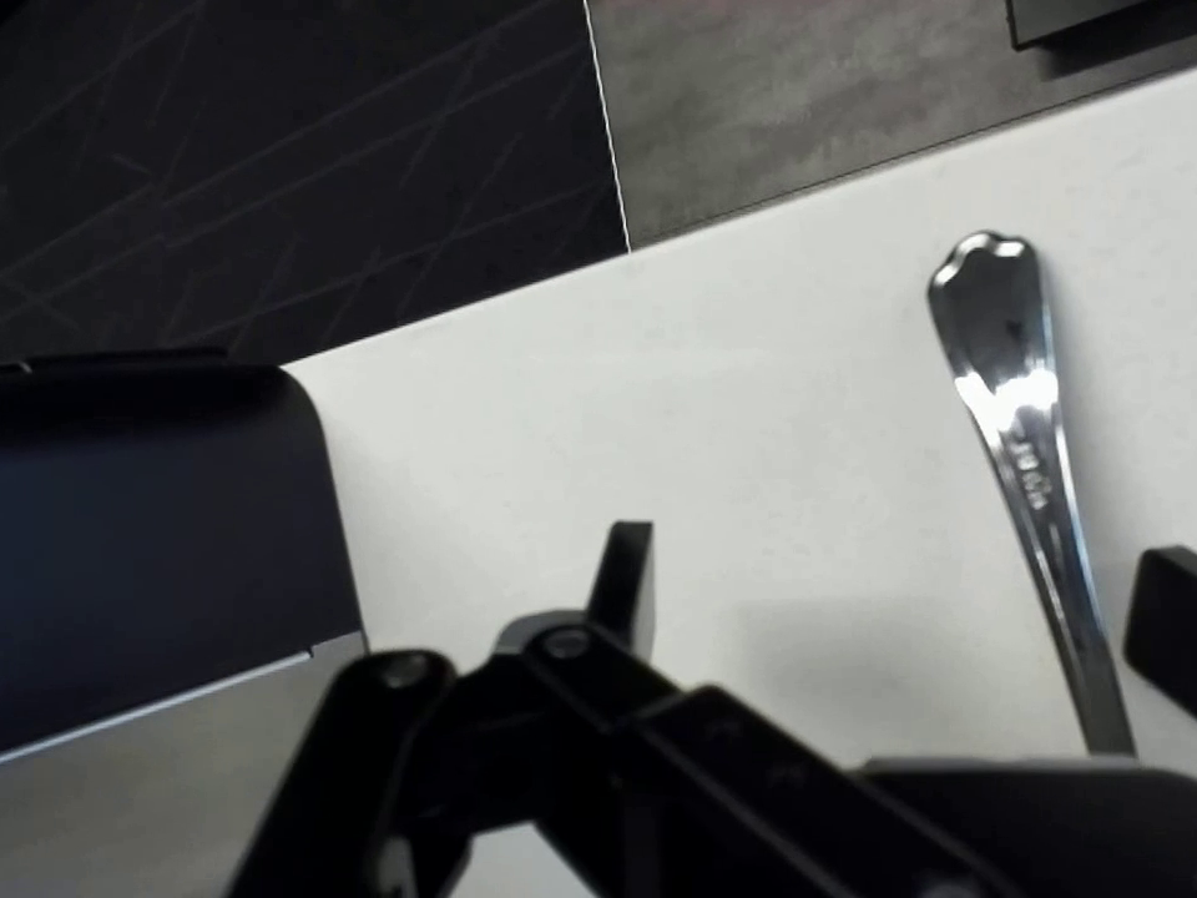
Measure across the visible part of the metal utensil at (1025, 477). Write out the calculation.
Physical span: about 8.6 cm
Edge pixels: (973, 234), (1076, 714)
Span in the image = sqrt((1076 - 973)^2 + (714 - 234)^2) = 491 px
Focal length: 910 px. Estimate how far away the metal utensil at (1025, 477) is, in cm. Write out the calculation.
Distance from the camera = focal length * physical span / span in the image = 910 * 8.6 / 491 = 15.9 cm
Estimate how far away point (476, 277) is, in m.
1.484
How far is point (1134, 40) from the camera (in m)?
0.939
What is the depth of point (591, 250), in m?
1.354
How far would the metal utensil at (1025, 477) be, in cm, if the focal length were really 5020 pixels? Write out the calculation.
Distance from the camera = focal length * physical span / span in the image = 5020 * 8.6 / 491 = 87.9 cm
